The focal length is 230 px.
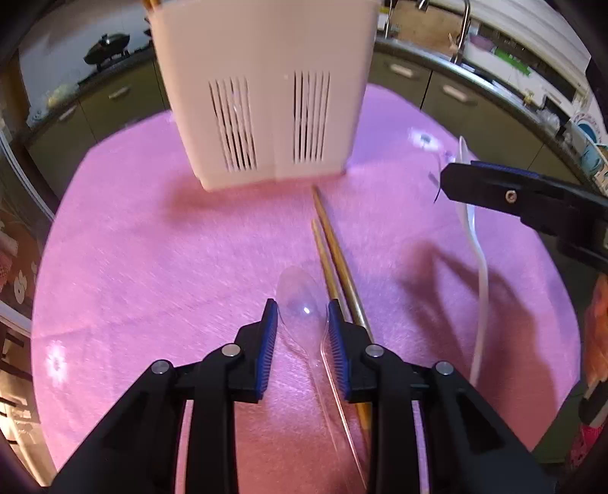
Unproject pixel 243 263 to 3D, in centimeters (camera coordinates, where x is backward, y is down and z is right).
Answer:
(-15.4, 0.9, -3.9)

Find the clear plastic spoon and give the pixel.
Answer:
(300, 304)

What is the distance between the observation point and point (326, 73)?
117mm

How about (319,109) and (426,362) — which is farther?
(319,109)

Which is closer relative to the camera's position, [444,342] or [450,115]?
[444,342]

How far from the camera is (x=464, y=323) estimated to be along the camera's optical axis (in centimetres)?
13.3

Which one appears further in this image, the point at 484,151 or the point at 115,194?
the point at 484,151

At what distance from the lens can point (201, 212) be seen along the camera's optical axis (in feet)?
0.581

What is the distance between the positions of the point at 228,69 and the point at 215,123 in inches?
1.60

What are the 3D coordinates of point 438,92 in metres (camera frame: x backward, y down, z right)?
(-0.508, -0.484, 0.421)

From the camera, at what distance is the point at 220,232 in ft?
0.546

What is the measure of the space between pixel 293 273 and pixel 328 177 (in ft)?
0.327

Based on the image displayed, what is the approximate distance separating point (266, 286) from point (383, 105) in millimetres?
341

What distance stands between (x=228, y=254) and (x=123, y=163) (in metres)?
0.222

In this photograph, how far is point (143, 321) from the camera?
12.7 centimetres

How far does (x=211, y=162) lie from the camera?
163 millimetres

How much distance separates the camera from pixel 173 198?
18.5cm

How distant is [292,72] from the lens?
113mm
